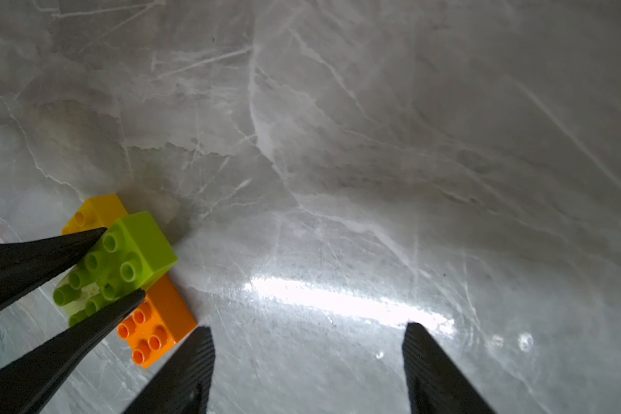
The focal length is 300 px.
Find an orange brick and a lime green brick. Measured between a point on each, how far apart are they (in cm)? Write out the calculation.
Orange brick: at (161, 321), depth ~ 17.0 cm
Lime green brick: at (131, 256), depth ~ 15.8 cm
Offset across the image ~ 3.9 cm
Depth offset = 17.0 - 15.8 = 1.2 cm
Total distance = sqrt(offset across the image**2 + depth offset**2) = sqrt(3.9**2 + 1.2**2) = 4.1 cm
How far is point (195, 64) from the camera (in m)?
0.163
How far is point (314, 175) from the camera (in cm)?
14.6
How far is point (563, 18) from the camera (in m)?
0.104
